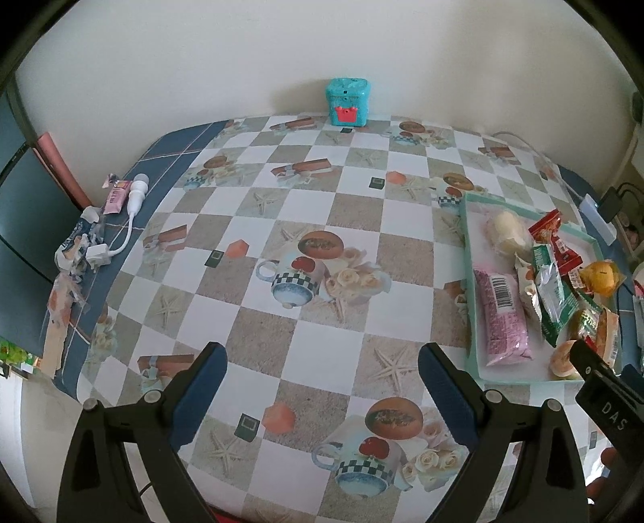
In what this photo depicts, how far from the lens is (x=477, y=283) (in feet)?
0.72

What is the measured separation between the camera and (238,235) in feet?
1.00

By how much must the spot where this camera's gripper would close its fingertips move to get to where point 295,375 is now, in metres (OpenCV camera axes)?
(-0.023, 0.056, 0.085)

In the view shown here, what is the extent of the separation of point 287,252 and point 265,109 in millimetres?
429

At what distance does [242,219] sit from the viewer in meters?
0.32

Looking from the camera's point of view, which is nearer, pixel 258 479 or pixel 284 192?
pixel 258 479

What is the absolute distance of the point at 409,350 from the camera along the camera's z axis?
0.22 m

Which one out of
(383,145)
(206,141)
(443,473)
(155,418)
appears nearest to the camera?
(155,418)

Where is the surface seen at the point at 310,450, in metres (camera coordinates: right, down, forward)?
(-0.009, 0.153, 0.178)

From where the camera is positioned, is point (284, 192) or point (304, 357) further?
point (284, 192)

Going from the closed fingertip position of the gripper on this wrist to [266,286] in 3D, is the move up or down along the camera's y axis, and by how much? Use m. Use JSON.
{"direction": "up", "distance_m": 0.024}

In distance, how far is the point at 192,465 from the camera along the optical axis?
17.0 centimetres

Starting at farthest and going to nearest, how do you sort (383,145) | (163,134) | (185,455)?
(163,134) → (383,145) → (185,455)

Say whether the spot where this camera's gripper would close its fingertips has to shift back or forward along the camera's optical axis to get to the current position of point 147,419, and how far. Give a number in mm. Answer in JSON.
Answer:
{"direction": "back", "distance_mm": 78}

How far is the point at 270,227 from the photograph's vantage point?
1.003 feet

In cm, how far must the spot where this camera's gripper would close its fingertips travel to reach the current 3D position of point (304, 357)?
10.3

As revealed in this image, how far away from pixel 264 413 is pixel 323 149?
39.2 cm

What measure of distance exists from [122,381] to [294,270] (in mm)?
270

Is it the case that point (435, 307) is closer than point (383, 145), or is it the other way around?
point (435, 307)

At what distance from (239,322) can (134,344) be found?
15.9 cm

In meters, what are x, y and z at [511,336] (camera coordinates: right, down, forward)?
(0.174, 0.055, 0.172)

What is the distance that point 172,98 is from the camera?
17.97 inches

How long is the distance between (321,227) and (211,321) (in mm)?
170

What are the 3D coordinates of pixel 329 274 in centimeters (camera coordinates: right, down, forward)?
(0.8, -0.2, 26.4)

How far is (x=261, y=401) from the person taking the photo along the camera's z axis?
0.20 m

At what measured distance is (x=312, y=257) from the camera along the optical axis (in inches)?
10.90

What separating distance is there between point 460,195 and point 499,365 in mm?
239
